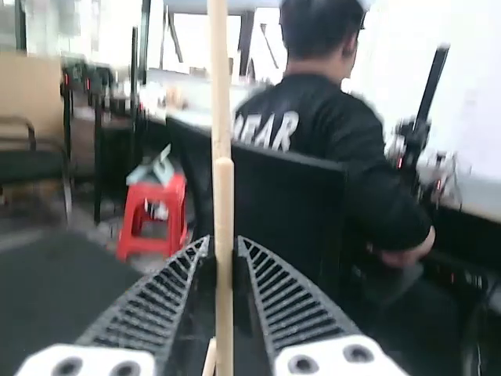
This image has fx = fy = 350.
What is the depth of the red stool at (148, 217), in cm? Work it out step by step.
Real size: about 25.0 cm
Endpoints: (124, 218), (184, 216)
Apparent size = sqrt((184 - 124)^2 + (218 - 216)^2) = 60 px
Distance from the camera = focal length * real size / apparent size = 350 * 25.0 / 60 = 145.8 cm
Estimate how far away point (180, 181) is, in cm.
156.1
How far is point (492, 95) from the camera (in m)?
1.191
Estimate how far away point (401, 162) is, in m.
1.002
